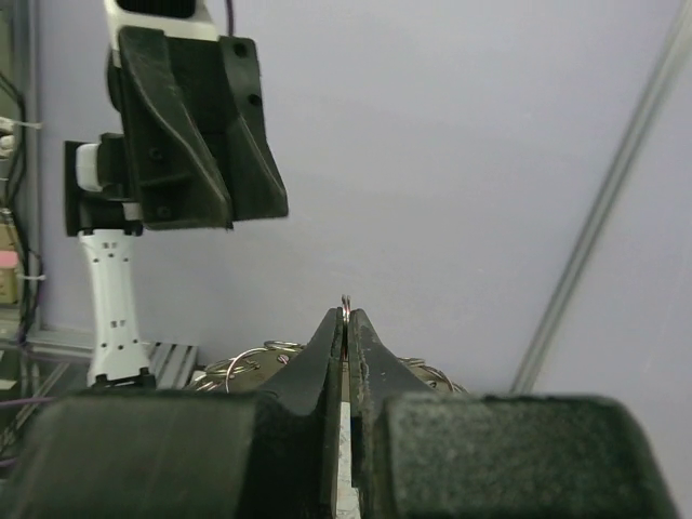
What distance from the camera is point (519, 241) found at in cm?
85.4

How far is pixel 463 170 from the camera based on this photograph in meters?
0.788

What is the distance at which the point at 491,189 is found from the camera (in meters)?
0.808

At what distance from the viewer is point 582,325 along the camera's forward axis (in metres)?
0.846

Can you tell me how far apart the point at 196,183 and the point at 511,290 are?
0.820 metres

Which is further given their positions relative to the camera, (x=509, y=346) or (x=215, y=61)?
(x=509, y=346)

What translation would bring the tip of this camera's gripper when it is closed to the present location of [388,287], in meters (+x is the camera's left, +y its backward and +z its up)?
(-0.079, -0.704, -0.027)

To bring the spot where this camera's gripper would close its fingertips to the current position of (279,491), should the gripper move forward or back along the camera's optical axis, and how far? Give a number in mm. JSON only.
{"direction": "back", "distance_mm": 112}

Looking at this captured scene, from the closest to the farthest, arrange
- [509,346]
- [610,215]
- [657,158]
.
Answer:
[657,158]
[610,215]
[509,346]

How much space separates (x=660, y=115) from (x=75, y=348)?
1141 millimetres

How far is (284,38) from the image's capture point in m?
0.676

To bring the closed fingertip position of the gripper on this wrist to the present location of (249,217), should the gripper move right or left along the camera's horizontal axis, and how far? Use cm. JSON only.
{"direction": "left", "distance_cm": 5.1}

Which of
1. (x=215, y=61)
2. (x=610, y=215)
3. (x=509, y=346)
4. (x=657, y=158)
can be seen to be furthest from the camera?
(x=509, y=346)

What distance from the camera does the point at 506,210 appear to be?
0.827 metres

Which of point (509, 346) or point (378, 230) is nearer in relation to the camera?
point (378, 230)

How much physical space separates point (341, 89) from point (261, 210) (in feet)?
1.901

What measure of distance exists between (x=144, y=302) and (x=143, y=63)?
2.256ft

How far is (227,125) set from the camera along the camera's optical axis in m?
0.228

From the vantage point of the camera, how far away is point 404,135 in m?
0.753

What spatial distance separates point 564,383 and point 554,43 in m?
0.650

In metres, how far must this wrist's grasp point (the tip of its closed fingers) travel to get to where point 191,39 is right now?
0.183

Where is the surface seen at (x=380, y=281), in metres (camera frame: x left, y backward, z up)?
(-0.060, -0.847, -0.035)

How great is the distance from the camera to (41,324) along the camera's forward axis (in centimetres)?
78.1

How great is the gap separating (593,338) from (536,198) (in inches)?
11.56

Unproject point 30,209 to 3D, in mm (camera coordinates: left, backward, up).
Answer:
(532, -697, 92)

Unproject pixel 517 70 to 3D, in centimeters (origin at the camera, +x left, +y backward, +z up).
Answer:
(-29.4, -73.7, 34.0)
